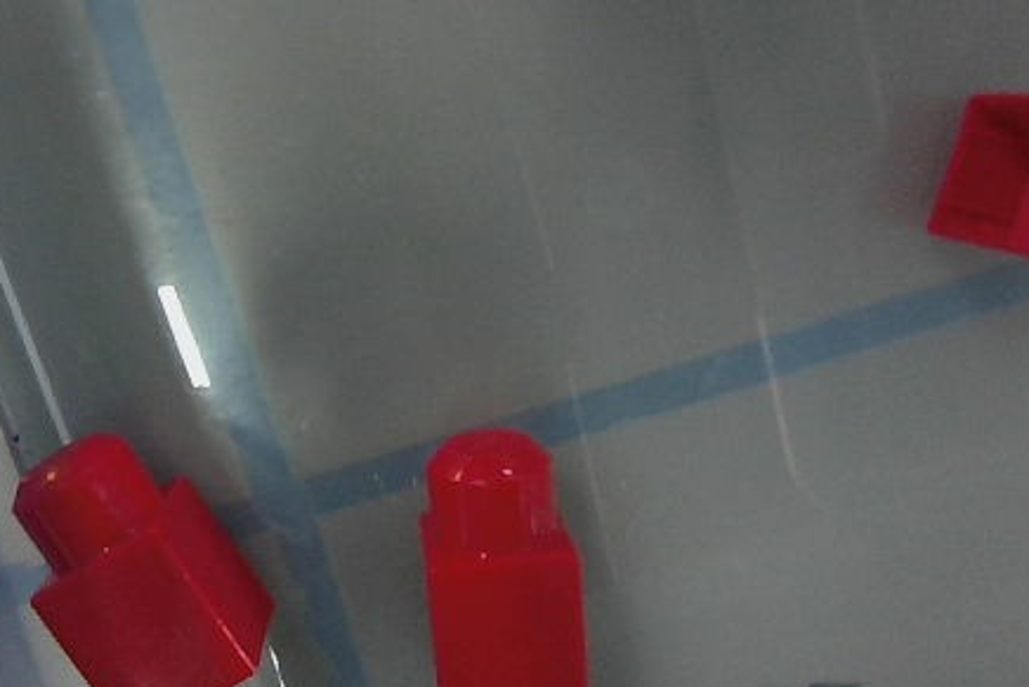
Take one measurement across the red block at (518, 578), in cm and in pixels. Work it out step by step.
True size ~ 3.1 cm
Endpoints: (427, 588), (582, 572)
Size in pixels = sqrt((582 - 427)**2 + (588 - 572)**2) = 156 px
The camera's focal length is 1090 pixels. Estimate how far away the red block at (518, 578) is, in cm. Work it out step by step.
Distance from the camera = focal length * true size / size in pixels = 1090 * 3.1 / 156 = 21.7 cm
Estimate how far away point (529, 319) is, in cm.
24.7
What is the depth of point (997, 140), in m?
0.226
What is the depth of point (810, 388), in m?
0.252
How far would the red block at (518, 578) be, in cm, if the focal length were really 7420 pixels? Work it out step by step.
Distance from the camera = focal length * true size / size in pixels = 7420 * 3.1 / 156 = 147.4 cm
